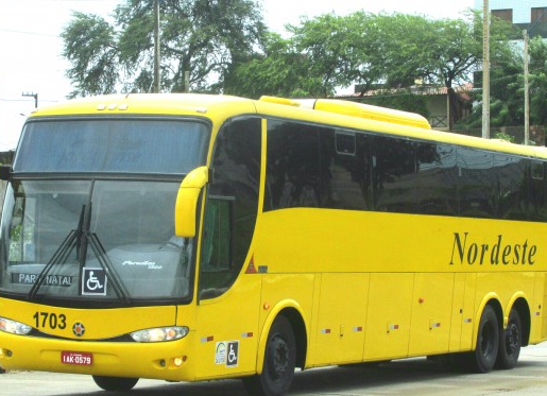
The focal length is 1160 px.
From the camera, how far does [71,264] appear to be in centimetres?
1259

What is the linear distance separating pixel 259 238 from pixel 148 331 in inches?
78.9

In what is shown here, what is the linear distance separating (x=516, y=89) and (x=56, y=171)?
64.7m

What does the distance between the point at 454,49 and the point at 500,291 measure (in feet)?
188

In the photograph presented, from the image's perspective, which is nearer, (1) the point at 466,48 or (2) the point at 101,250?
(2) the point at 101,250

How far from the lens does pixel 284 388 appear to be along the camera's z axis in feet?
46.4

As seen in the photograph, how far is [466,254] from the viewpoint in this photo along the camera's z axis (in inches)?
737

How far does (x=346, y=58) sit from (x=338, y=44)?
4.47 feet

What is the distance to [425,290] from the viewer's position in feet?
57.8

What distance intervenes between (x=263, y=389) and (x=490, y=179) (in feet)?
24.1

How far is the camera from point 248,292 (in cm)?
1341

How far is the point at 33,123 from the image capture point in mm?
13613

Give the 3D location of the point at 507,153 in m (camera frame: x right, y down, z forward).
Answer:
(4.08, -0.78, 20.39)

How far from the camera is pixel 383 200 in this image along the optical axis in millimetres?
16348

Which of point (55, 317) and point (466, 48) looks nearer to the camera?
point (55, 317)

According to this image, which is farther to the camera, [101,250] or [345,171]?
[345,171]

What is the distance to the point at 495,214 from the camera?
64.9 ft

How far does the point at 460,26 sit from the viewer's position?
76665 mm

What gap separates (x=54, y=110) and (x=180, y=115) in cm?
162

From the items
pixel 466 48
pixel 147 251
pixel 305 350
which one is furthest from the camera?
pixel 466 48

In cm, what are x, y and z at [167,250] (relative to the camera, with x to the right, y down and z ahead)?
(-113, 55, 1236)

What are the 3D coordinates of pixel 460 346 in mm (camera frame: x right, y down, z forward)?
(2998, 2385, 18679)

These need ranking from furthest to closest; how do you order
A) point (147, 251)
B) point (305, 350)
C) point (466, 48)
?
point (466, 48) → point (305, 350) → point (147, 251)
